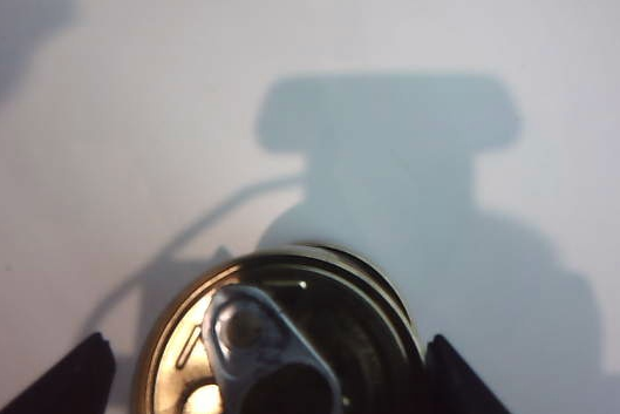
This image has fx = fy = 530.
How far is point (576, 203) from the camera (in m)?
0.166
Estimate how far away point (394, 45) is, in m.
0.178
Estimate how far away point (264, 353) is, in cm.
9.7
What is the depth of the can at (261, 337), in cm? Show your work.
True span ≈ 5.1 cm
Opposite edges: (149, 337), (416, 337)
Span in pixels = 416 − 149 = 267 px
Distance = focal length × true span / span in pixels = 530 × 5.1 / 267 = 10.1 cm
